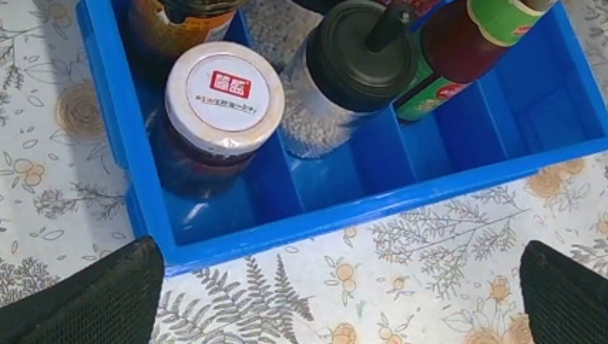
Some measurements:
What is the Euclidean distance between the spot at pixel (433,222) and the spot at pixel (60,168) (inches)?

10.4 inches

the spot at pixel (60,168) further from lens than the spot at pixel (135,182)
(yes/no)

yes

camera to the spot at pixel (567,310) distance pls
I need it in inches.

4.5 inches

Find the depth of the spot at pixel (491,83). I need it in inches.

20.6 inches

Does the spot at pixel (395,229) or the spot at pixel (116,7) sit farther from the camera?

the spot at pixel (395,229)

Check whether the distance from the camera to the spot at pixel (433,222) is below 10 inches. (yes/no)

no

